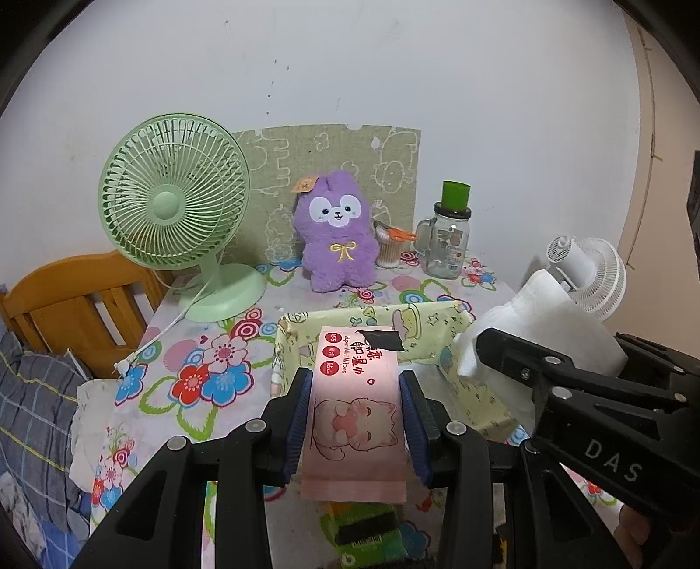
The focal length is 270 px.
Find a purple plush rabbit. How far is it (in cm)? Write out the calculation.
Pixel: (334, 231)
Edges: (301, 239), (372, 224)
Size in the image = sqrt((372 - 301)^2 + (239 - 224)^2) = 73 px
True size ≈ 12.8 cm
Depth = focal length * true size / size in the image = 270 * 12.8 / 73 = 47.3 cm
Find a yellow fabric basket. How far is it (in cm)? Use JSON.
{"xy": [437, 324], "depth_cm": 28.9}
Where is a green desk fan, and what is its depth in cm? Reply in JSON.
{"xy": [174, 205], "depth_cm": 24.7}
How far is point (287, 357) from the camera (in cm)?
23.6
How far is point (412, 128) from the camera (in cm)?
45.0
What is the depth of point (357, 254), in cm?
45.0
